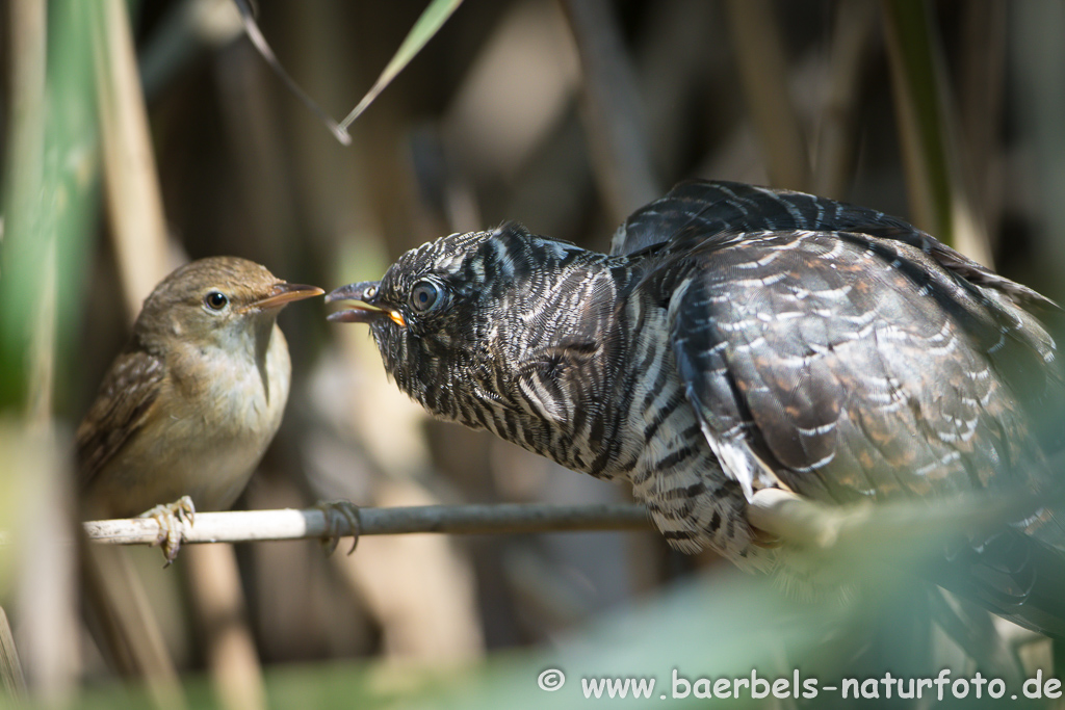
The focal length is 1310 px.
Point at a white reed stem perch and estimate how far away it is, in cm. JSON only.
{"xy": [379, 521], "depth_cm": 27.0}
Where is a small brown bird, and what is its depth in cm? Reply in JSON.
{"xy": [188, 395], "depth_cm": 32.0}
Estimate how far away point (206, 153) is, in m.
0.43
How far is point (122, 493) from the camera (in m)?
0.32
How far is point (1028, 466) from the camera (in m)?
0.25
